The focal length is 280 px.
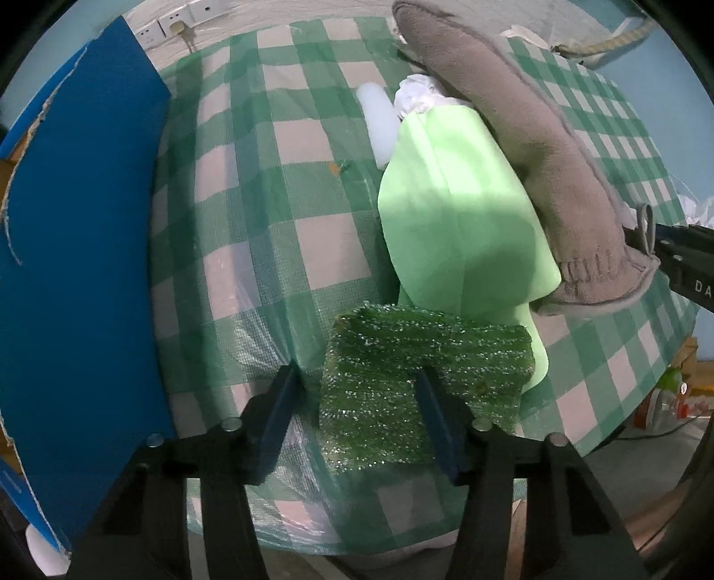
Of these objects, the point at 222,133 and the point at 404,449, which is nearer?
the point at 404,449

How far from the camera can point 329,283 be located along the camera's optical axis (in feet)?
0.41

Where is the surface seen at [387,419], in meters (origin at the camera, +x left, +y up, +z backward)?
(-0.014, -0.051, -0.108)

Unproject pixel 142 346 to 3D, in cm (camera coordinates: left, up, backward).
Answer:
(12.2, -2.6, -12.0)

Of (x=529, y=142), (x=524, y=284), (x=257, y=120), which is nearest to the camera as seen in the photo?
(x=529, y=142)

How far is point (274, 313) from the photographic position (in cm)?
12.3

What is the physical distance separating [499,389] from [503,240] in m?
0.07

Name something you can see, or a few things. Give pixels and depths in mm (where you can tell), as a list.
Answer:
- grey plush mitt [527,133]: 82 mm
- checked tablecloth [267,214]: 126 mm
- dark green glittery scouring cloth [410,368]: 109 mm
- blue cardboard box [75,249]

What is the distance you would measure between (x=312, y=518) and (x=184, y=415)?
0.309 feet

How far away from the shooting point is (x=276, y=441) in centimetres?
7.9

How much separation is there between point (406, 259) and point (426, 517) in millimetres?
137

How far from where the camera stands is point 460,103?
0.347 feet

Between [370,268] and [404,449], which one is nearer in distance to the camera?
[404,449]

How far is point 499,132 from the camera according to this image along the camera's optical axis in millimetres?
94

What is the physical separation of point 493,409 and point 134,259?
21.1 cm

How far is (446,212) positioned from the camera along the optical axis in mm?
107

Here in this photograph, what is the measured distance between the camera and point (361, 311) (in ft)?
0.36

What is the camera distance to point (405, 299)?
12.3 centimetres
